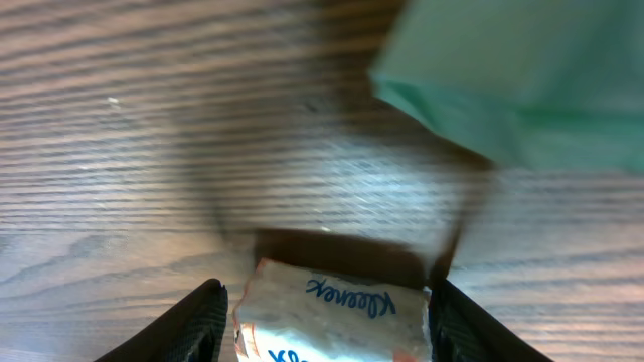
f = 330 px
Distance of point (530,38) from the lens (cm)? Round it. Use a full sentence.
Point (530,38) appears at a camera distance of 5 cm.

Please tell me the depth of point (285,84) as seen from the camera. Use cm. Round it. Use a full sentence.
From the viewpoint of this photo, point (285,84) is 6 cm away.

How far away from the viewer does point (522,145) sit (cm)? Round it. Use a full sentence.
The z-distance from the camera to point (522,145) is 6 cm.

